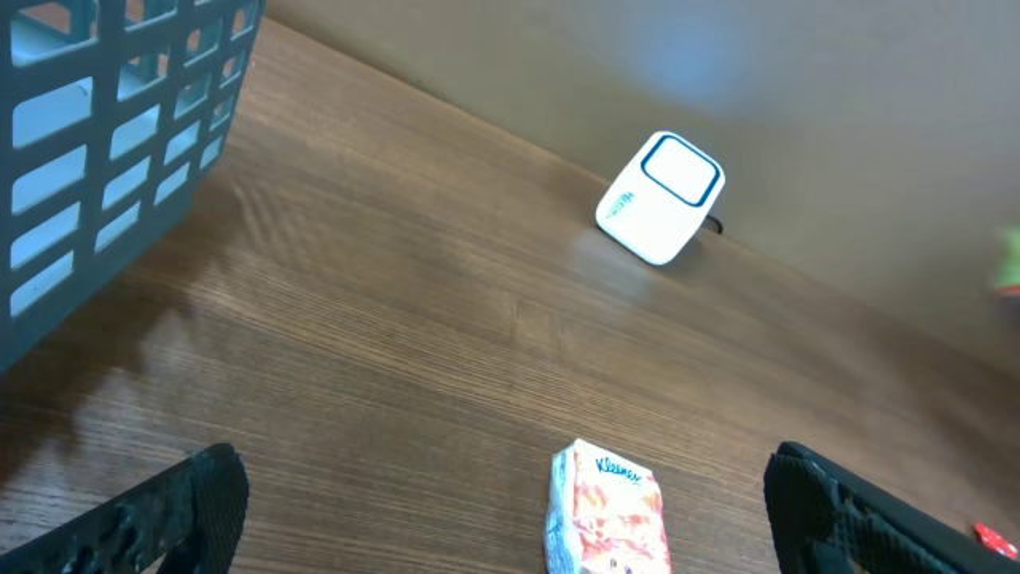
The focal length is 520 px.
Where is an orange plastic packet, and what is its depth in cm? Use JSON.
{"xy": [603, 518], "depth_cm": 23.9}
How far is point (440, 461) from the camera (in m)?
0.252
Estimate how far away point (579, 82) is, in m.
0.555
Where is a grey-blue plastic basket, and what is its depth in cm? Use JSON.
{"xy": [121, 69], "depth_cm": 15.0}
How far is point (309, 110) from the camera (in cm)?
42.7
